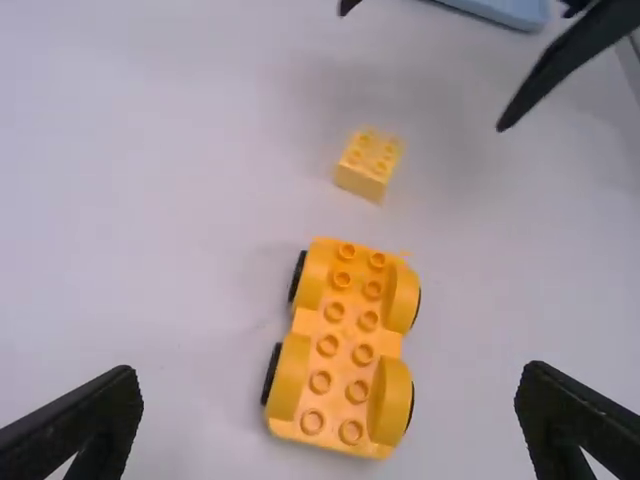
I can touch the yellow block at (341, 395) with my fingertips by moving zero centimetres to the right, six centimetres down and five centimetres forward.
